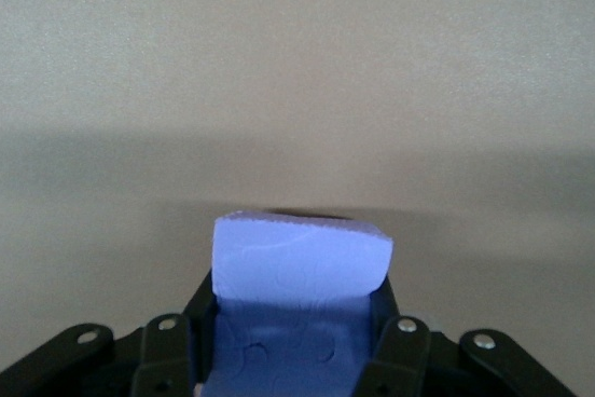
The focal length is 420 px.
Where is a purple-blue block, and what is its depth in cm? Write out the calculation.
Location: (295, 278)
Endpoints: (219, 303), (369, 315)
Size in pixels = sqrt((369 - 219)**2 + (315 - 303)**2) = 150 px
Physical size ~ 4.6 cm
Depth = focal length * physical size / size in pixels = 420 * 4.6 / 150 = 12.9 cm
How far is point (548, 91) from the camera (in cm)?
19.7
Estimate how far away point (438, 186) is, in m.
0.201
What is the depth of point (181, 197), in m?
0.202
